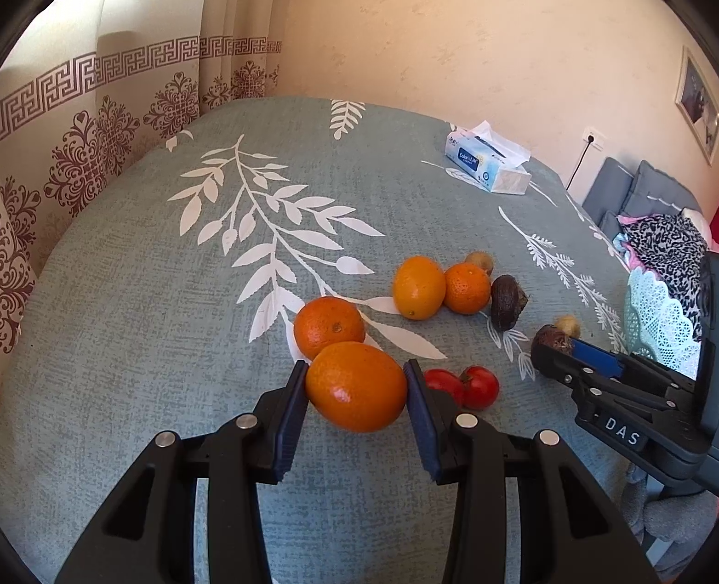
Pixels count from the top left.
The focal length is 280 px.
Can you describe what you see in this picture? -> A black two-fingered gripper holds an orange fruit above a grey-green surface with a white leaf pattern, with other fruit, small red tomatoes and a tissue box nearby, and a patterned curtain on the left.
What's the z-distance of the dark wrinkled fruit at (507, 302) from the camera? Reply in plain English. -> 7.2 in or so.
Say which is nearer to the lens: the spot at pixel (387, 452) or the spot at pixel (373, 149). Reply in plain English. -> the spot at pixel (387, 452)
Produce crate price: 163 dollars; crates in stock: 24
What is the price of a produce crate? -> A produce crate costs 163 dollars.
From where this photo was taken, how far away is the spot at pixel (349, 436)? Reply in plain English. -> Depth: 5.2 in.
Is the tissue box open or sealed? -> The tissue box is open, with a tissue sticking out of the top.
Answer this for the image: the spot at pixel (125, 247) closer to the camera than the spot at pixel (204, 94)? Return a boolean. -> true
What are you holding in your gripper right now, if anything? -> An orange citrus fruit.
